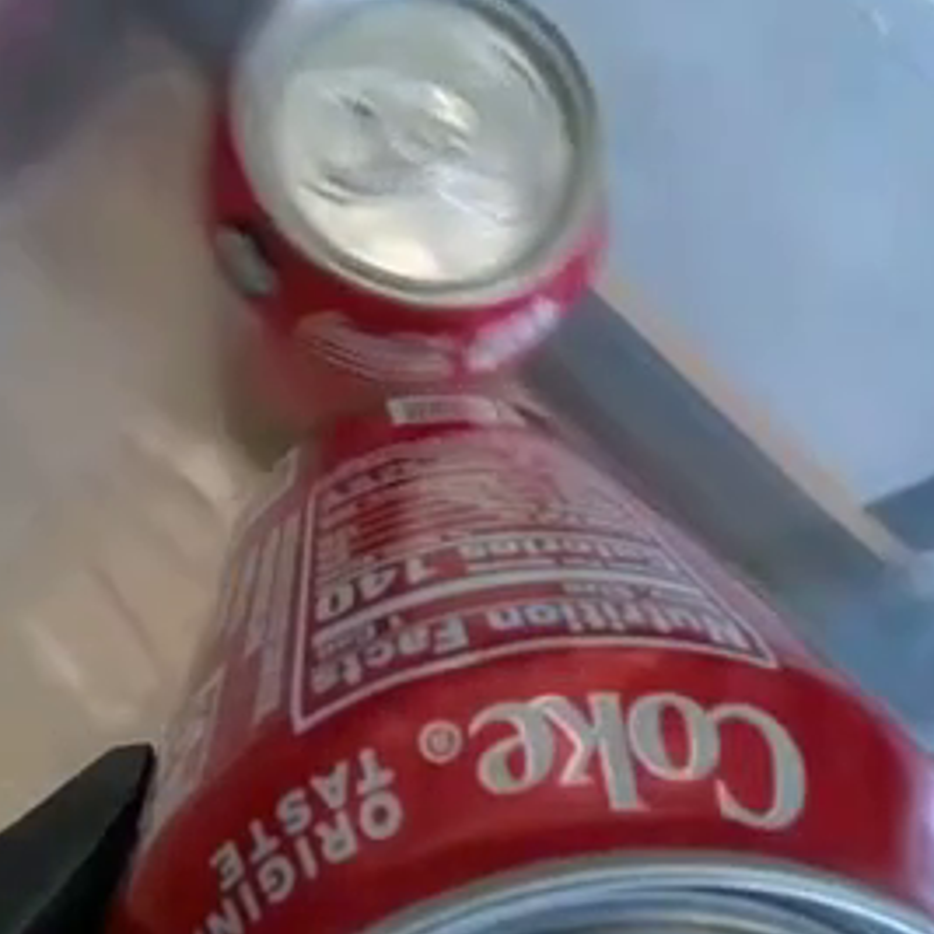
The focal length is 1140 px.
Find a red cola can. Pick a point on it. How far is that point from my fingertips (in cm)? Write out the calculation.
Where the fingertips would meet: pixel (551, 823), depth: about 10.9 cm
Red cola can: pixel (407, 155), depth: about 17.2 cm
Ahead = object depth - fingertip depth = 17.2 - 10.9 = 6.3 cm
Right of the fingertips: about -1.6 cm
Down from the fingertips: about -9.1 cm
Total distance = sqrt(ahead^2 + right^2 + down^2) = sqrt(6.3^2 + (-1.6)^2 + (-9.1)^2) = 11.2 cm
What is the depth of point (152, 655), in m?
0.28
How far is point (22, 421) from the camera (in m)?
0.28
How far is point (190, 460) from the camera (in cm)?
28.5
